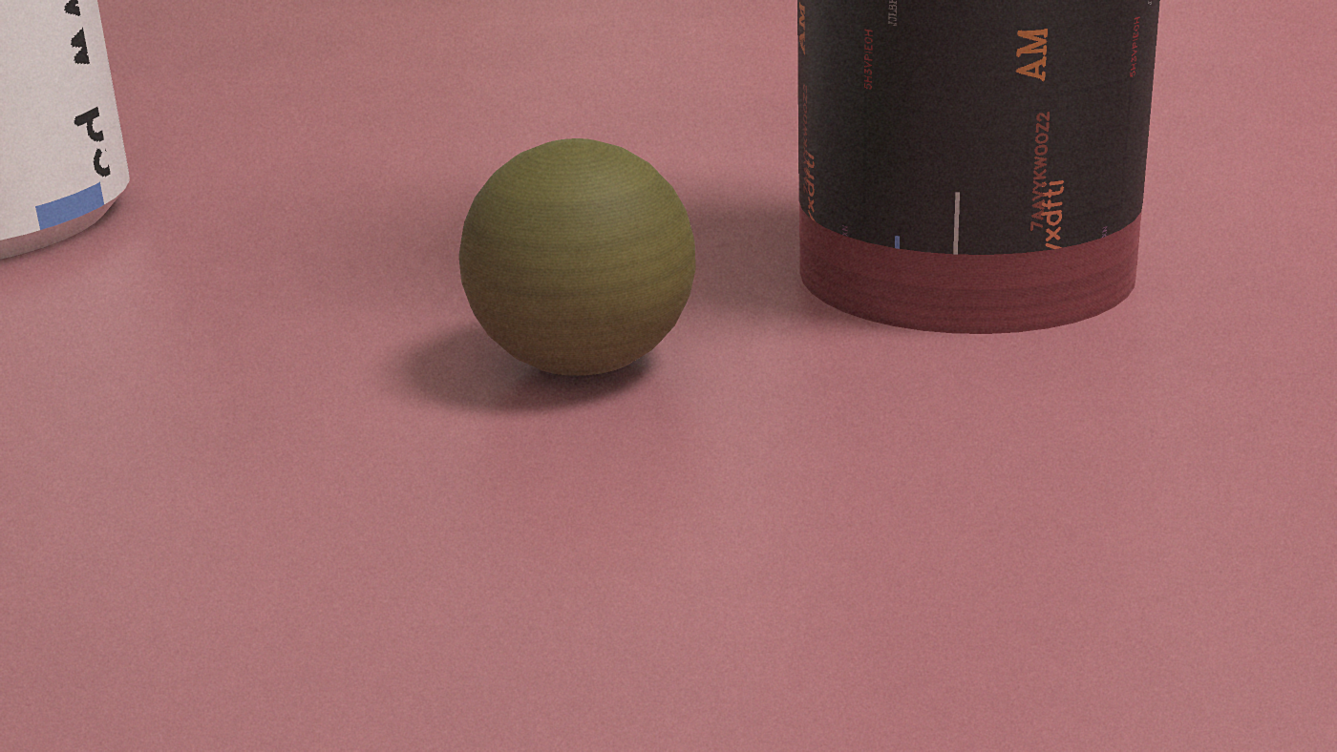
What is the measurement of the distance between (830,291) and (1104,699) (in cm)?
12.7

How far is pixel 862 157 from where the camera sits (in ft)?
0.934

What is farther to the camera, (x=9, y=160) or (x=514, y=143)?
(x=514, y=143)

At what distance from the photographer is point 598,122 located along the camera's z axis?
16.79 inches

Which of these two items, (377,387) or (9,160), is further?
(9,160)

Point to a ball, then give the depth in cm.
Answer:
(577, 257), 25.4 cm

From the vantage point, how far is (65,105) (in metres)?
0.343

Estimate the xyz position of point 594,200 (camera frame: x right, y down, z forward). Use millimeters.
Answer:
(-12, -28, 256)

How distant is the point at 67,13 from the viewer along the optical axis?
1.118 feet

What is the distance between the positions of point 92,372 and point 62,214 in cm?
7.3

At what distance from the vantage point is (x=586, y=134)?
0.417m

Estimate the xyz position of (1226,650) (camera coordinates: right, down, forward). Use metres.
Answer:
(0.068, 0.033, 0.197)

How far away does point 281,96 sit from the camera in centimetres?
46.5

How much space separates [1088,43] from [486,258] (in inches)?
4.17

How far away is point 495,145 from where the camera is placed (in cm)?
41.1

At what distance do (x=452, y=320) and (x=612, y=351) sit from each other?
51 mm

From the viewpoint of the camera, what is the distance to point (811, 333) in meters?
0.292
